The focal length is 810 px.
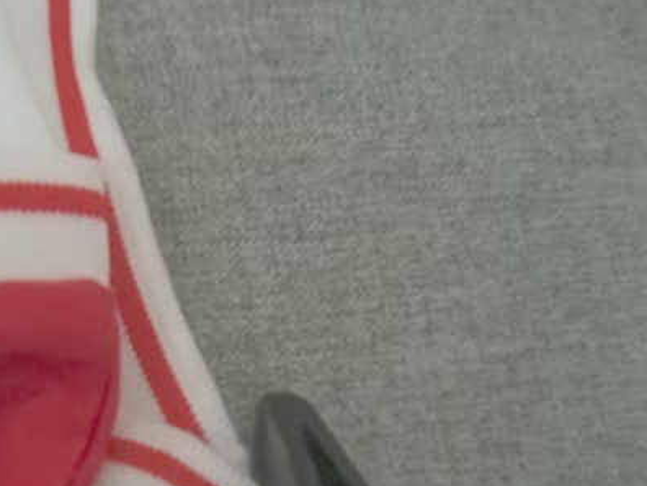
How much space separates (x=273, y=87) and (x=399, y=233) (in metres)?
0.029

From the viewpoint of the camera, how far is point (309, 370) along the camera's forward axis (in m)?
0.110

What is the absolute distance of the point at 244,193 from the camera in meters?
0.119

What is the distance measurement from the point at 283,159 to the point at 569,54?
0.176 feet

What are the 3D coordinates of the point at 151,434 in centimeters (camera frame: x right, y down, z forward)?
(-2.1, 2.3, 9.5)

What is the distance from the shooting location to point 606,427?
121 mm

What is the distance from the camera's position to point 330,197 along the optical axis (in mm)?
123

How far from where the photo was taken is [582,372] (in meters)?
0.123

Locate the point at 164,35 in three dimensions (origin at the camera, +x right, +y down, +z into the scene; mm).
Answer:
(-24, -31, 127)

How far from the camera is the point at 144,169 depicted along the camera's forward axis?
0.381 feet

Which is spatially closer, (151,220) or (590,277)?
(151,220)

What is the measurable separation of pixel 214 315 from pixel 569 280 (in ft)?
0.174

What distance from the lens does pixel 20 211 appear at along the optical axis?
0.328 feet

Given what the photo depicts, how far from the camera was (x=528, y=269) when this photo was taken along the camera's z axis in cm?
12.8

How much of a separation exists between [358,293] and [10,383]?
50 millimetres

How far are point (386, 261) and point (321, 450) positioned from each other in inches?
1.36

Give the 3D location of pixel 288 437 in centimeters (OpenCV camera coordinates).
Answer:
(-0.4, 2.3, 9.6)

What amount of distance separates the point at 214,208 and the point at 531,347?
0.049 m

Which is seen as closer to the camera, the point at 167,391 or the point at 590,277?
the point at 167,391

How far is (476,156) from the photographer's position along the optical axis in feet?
0.439
